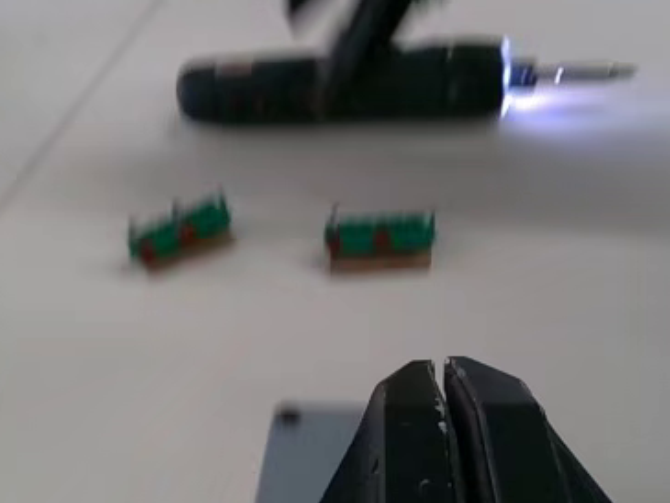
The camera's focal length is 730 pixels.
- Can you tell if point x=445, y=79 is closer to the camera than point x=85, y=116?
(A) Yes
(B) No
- (A)
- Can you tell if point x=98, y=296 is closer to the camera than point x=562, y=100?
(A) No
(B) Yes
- (B)
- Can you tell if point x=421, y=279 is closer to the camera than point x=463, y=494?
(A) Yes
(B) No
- (B)
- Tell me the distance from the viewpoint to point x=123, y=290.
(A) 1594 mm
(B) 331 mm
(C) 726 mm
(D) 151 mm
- (B)
